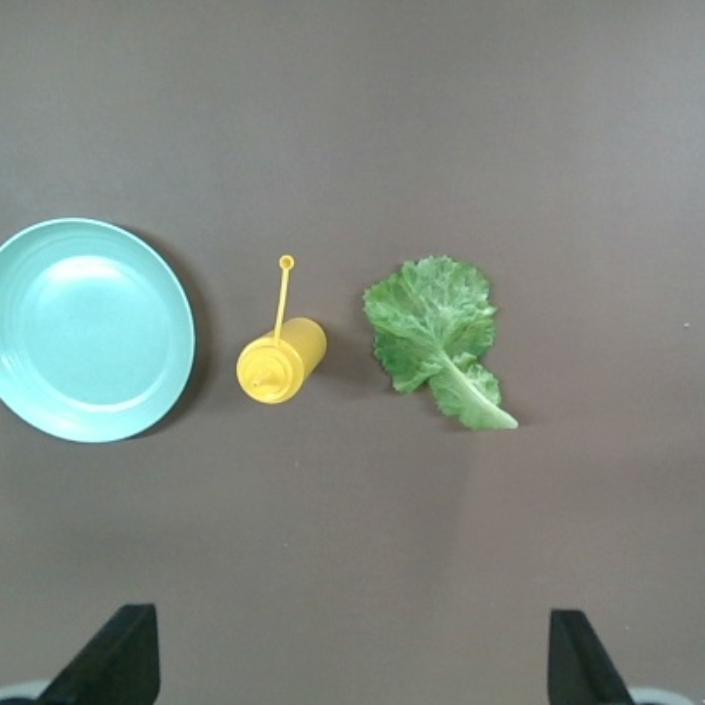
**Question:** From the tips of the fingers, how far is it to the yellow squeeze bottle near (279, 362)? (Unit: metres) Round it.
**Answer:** 0.32 metres

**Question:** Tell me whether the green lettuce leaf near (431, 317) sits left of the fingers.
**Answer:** nope

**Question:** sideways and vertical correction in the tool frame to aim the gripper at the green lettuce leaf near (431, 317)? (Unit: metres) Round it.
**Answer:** 0.04 metres to the right, 0.07 metres up

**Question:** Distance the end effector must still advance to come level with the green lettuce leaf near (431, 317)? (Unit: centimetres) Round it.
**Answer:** 44 centimetres

